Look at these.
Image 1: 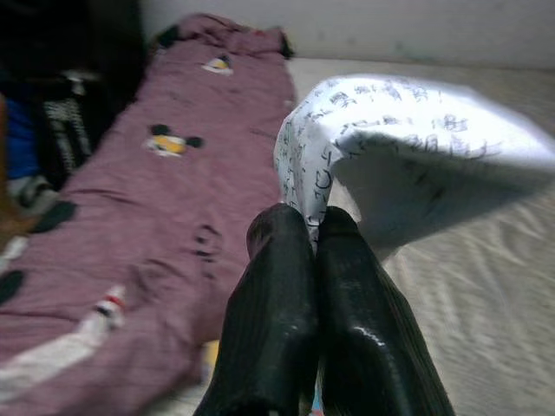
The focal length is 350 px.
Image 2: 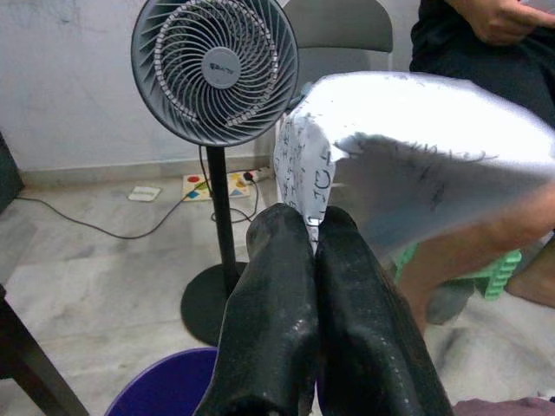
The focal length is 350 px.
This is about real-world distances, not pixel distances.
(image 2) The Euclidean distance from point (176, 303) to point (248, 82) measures 666mm.
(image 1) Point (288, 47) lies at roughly 1268mm from the camera.
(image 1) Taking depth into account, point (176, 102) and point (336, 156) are 901mm apart.
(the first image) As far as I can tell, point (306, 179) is 77mm from the camera.
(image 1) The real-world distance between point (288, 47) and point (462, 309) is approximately 1090mm.
